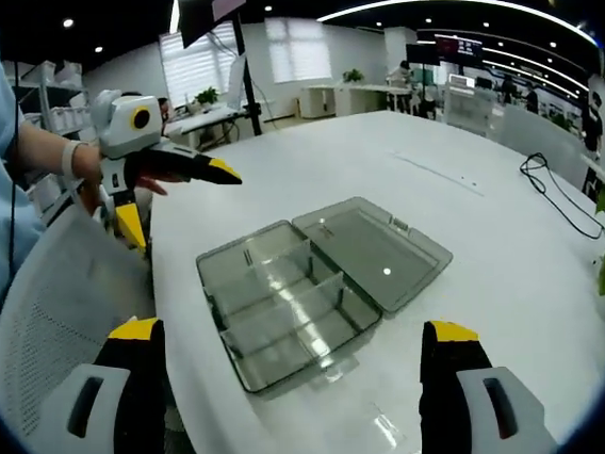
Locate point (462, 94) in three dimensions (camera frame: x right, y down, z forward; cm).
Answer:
(139.2, -112.3, 131.1)

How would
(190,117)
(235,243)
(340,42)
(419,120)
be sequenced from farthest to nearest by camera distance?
(340,42), (190,117), (419,120), (235,243)

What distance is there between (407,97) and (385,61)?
9.156 ft

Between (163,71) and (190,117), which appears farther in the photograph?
(163,71)

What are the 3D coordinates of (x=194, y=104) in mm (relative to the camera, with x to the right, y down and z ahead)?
(-1640, -1870, 2794)

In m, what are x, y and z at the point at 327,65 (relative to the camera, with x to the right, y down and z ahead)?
(0.646, -3.898, 4.415)

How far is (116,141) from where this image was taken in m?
0.17

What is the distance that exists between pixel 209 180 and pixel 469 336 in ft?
0.97

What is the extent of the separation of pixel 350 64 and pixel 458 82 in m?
3.79

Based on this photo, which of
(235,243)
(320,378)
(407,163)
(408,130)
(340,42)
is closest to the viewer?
(320,378)

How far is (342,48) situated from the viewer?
14.075 feet

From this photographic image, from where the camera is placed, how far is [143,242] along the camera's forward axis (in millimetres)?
143

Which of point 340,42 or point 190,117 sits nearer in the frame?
point 190,117

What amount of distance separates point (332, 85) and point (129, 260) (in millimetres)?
4592

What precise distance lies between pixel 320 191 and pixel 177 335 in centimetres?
33.3

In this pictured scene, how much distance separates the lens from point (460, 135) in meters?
0.71

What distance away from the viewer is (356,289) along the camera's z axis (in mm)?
189

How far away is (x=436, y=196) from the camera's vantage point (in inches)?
14.42

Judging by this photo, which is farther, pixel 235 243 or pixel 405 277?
pixel 235 243

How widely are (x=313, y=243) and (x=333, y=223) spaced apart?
2.35 inches

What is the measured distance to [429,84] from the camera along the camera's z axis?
2.65 metres

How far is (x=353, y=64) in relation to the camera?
4.56 m

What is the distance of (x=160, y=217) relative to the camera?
407 mm
